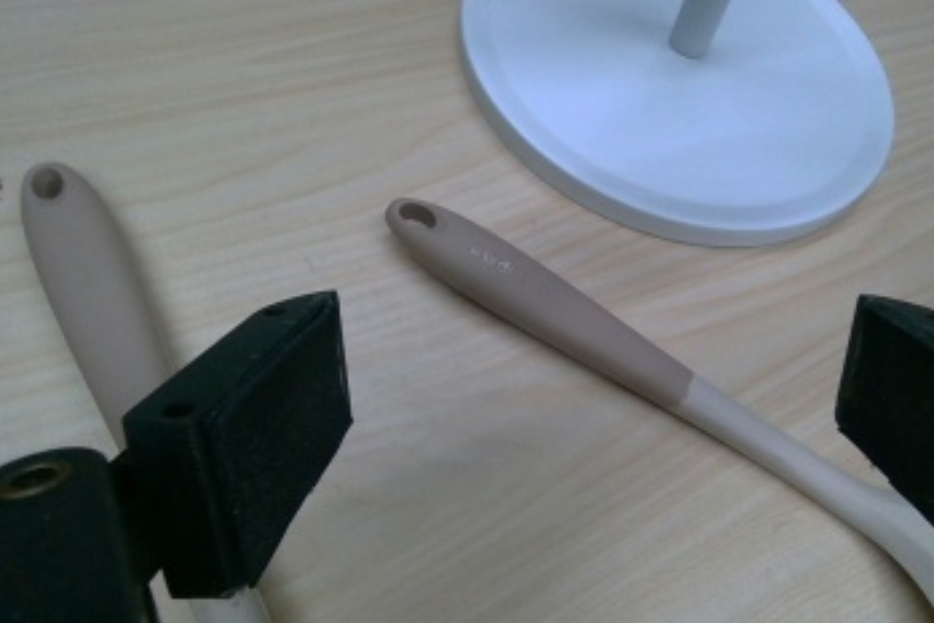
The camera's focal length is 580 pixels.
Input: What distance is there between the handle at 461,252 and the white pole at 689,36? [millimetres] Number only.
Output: 153
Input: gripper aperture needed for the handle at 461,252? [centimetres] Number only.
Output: 2.1
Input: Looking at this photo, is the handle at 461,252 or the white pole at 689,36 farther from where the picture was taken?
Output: white pole
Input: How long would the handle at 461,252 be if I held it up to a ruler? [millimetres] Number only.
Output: 117
